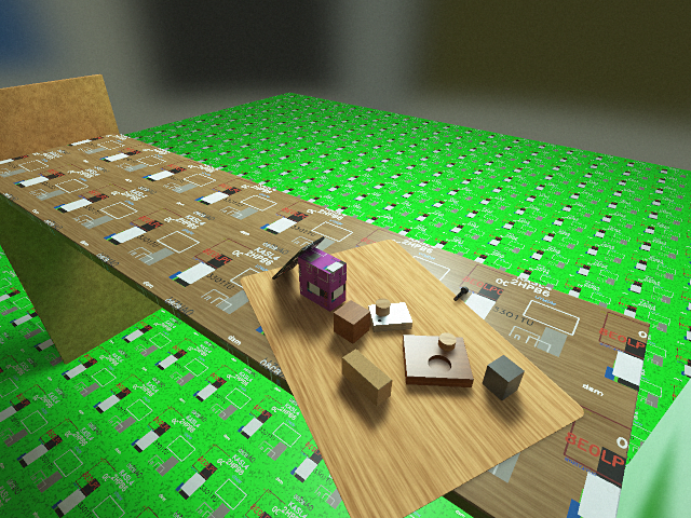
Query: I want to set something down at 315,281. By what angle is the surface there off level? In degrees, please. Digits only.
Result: 90
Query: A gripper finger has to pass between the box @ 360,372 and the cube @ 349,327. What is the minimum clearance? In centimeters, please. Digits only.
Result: 4.9
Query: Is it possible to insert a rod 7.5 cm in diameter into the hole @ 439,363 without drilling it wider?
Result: no
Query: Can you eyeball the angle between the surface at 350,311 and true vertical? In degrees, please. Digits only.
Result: 90
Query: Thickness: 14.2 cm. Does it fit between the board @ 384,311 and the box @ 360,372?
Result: no
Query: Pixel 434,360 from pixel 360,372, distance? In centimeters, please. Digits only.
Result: 14.1
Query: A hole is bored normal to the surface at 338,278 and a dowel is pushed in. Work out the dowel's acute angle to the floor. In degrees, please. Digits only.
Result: 0
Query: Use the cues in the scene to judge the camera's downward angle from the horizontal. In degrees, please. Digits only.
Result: 34
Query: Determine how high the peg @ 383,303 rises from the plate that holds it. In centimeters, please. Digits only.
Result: 2.1
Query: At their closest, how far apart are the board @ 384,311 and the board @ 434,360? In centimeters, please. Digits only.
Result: 3.2
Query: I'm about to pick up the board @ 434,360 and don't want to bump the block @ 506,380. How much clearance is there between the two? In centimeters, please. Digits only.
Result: 1.8
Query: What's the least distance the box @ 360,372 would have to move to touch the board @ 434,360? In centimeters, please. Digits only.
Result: 3.6
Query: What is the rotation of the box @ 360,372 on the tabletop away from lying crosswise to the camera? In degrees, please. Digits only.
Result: 49
